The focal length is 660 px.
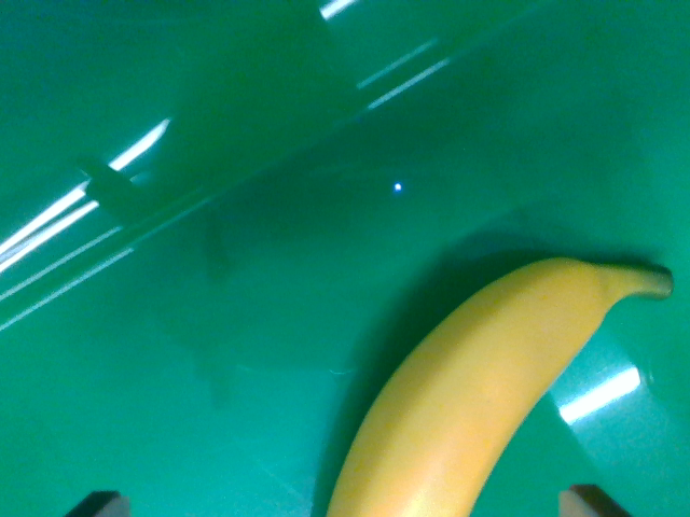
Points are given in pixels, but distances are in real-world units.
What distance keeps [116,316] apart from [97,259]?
1.7cm

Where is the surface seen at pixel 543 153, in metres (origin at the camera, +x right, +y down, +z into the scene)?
(0.056, -0.032, 0.191)

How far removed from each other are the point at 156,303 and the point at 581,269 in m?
0.119

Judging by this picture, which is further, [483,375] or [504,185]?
[504,185]

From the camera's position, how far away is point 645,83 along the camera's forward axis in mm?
190

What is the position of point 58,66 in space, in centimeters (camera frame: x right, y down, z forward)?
(-7.9, -5.4, 18.0)

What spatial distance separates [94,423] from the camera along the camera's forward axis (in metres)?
0.193

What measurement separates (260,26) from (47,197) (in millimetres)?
75

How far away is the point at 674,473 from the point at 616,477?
0.018 meters

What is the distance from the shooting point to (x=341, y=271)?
19.2 cm

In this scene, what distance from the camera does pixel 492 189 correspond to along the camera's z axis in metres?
0.191

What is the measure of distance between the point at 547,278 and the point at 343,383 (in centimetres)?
6.6

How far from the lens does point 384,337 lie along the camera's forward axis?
0.195m

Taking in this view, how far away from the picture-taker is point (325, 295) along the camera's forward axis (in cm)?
19.2

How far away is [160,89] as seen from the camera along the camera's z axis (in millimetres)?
182

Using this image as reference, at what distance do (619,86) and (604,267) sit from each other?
5.2cm

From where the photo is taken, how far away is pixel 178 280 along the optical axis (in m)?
0.189

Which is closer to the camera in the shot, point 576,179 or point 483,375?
point 483,375

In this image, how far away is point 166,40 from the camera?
180 millimetres

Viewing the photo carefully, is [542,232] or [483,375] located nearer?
[483,375]

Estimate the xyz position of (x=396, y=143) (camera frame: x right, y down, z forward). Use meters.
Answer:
(0.013, -0.035, 0.188)
